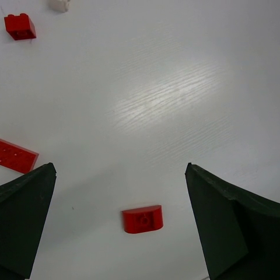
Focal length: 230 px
* **the small red lego at column 20, row 26_width:** 1.4 inches
* **the rounded red lego at column 142, row 219 width (real):** 1.4 inches
* **the small red lego at column 20, row 26 range from camera:** 12.0 inches
